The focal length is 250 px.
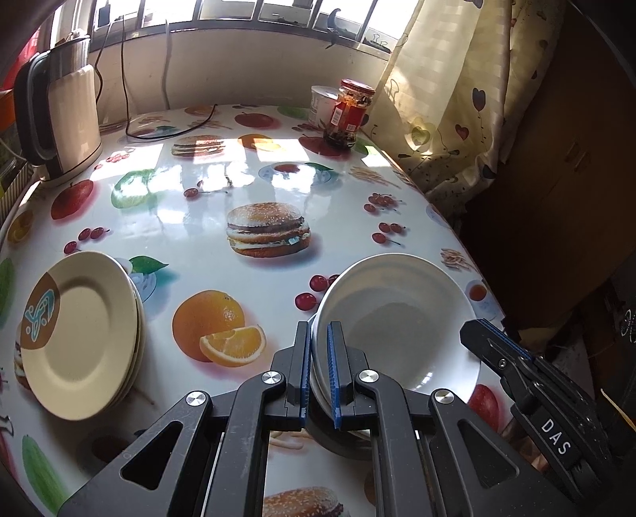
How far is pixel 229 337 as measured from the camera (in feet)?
0.615

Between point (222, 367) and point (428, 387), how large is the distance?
0.502ft

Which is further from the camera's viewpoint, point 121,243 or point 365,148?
point 365,148

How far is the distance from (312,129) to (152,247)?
404 mm

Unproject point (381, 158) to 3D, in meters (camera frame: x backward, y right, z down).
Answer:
(-0.456, 0.136, -0.222)

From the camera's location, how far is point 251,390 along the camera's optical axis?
2.78 inches

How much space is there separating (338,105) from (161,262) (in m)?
0.382

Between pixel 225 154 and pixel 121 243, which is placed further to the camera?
pixel 225 154

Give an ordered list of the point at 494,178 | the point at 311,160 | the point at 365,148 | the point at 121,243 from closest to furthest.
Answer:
the point at 121,243
the point at 311,160
the point at 365,148
the point at 494,178

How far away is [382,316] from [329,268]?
115mm

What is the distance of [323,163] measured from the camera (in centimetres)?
38.1

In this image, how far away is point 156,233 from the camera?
220 millimetres

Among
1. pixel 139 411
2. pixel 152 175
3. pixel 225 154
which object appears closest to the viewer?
pixel 139 411

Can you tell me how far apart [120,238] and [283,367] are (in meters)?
0.243

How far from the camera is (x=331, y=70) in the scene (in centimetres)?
48.9

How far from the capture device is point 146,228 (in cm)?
21.9

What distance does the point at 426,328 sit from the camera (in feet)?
0.494

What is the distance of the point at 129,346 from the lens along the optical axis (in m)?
0.126

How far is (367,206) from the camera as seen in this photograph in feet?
1.113

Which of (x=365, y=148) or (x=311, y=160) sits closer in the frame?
(x=311, y=160)

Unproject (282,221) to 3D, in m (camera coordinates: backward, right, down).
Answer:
(-0.277, -0.039, -0.053)

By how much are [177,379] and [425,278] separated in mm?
197

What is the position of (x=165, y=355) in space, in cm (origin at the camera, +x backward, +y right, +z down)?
(-16.0, -12.1, 7.2)
